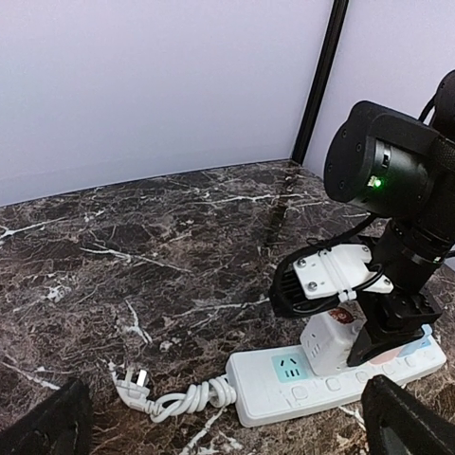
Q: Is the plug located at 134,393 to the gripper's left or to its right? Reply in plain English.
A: The side of the gripper that the plug located at 134,393 is on is the left.
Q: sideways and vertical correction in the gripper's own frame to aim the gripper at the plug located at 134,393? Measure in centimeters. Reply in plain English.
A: Aligning the claw with the plug located at 134,393 in the end effector's frame takes 8.8 cm to the left and 16.4 cm down.
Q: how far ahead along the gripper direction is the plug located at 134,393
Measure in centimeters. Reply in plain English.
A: Ignoring sideways offset, the plug located at 134,393 is ahead of the fingertips along the approach axis by 12.2 cm.
